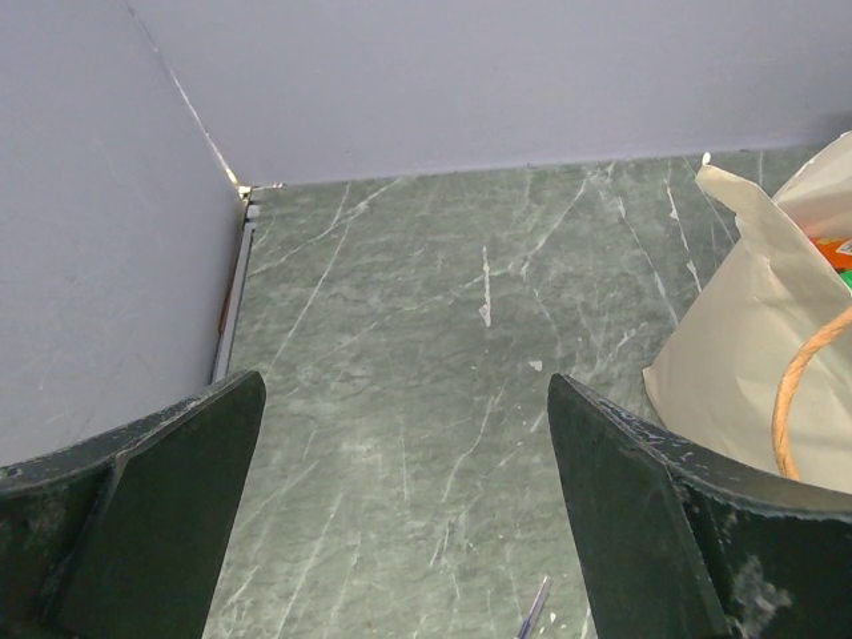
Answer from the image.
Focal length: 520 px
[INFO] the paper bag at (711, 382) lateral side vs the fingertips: right
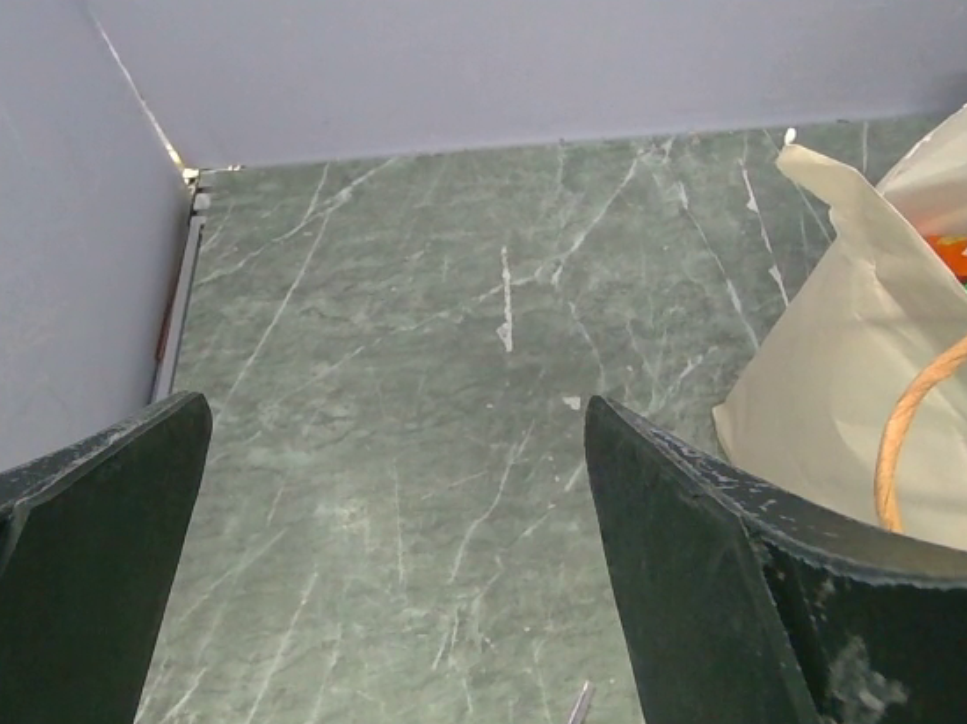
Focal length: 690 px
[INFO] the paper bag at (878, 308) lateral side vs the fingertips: right
